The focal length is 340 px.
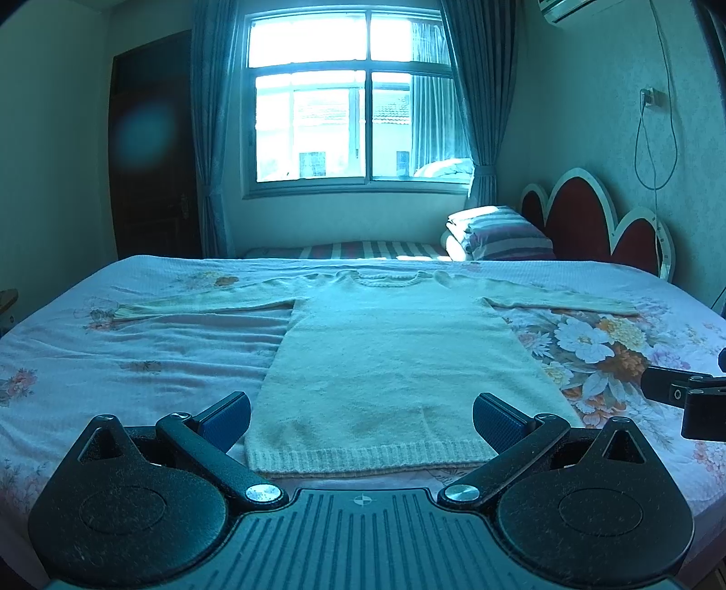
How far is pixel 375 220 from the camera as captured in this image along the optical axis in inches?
90.36

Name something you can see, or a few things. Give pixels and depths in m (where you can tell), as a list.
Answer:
- window (350,100)
- bed (136,345): 0.472 m
- headboard (595,222): 1.412 m

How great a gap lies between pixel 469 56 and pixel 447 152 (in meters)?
0.77

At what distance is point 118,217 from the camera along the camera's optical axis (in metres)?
2.14

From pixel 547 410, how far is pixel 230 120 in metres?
2.42

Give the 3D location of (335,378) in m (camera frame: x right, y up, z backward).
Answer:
(-0.035, -0.077, -0.410)

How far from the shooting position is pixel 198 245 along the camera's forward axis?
2246mm

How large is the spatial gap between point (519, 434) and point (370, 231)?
7.562 ft

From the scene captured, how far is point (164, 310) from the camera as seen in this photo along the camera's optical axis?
593 millimetres

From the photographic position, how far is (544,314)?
59.0 centimetres

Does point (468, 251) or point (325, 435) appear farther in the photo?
point (468, 251)

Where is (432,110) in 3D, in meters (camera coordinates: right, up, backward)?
(0.487, 1.453, -2.072)

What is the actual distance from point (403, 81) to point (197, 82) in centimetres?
142.8

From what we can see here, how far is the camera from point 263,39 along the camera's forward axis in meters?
1.78

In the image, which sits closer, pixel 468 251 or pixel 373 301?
pixel 373 301

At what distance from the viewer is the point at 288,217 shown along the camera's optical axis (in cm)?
224.5

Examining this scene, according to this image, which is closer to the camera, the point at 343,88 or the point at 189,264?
the point at 189,264

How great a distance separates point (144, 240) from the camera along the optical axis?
222.4cm
